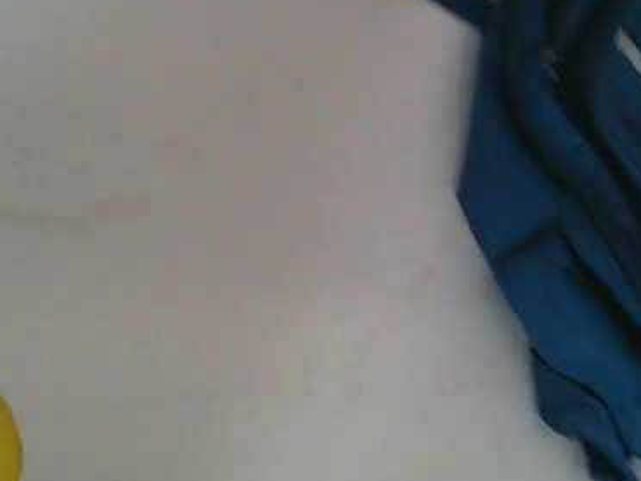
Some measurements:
The front-to-back separation from the spot at <265, 303> back to the spot at <375, 85> is 5.9 centimeters.
From the lens, the spot at <310, 172> is about 30.0 centimeters away.
Comparing the spot at <414, 33> with the spot at <496, 412>, the object at greater depth is the spot at <414, 33>.
The spot at <496, 83> lies at roughly 34.0 centimeters from the camera.
